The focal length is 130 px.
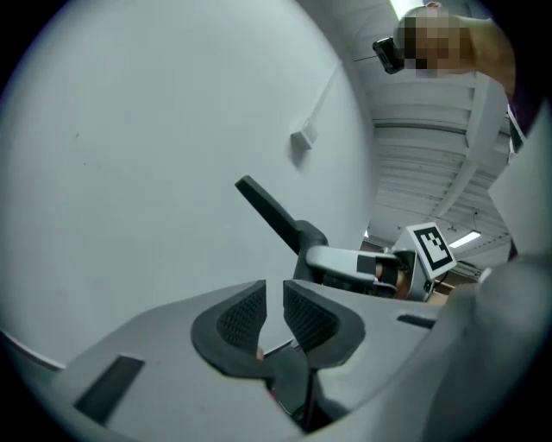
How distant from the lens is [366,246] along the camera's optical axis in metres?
5.406

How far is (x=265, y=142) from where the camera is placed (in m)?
0.349

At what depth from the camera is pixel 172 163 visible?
219 millimetres

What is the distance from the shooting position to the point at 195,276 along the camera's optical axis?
12.05 inches

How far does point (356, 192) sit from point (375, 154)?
3.115ft

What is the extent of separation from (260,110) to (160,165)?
30.0 centimetres

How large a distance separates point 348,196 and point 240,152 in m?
0.848

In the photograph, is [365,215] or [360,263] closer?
[360,263]

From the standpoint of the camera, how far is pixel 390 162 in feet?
5.103

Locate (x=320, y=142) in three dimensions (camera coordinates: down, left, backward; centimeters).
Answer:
(-35.3, -19.8, -51.7)

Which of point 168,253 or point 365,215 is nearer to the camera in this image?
point 168,253

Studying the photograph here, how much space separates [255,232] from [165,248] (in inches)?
10.02

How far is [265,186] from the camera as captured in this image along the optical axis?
1.284ft

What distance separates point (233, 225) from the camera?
353mm

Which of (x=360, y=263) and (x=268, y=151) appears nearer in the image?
(x=360, y=263)

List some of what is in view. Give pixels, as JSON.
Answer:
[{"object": "nozzle", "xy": [277, 215]}]

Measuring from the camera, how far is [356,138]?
0.805 m

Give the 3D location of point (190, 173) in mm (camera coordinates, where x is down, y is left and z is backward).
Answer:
(-103, 190, -249)
